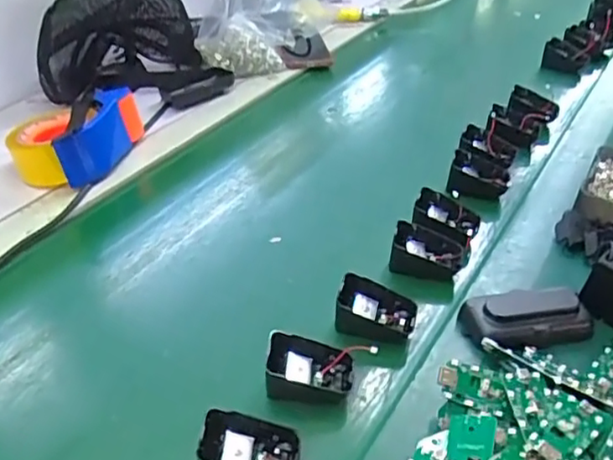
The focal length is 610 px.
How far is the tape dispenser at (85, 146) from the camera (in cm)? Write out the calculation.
Edge pixels: (17, 171), (140, 116)
Physical size ≈ 16.0 cm
Size in the image = √((140 − 17)² + (171 − 116)²) = 135 px
Depth = focal length × physical size / size in the image = 610 × 16.0 / 135 = 72.3 cm
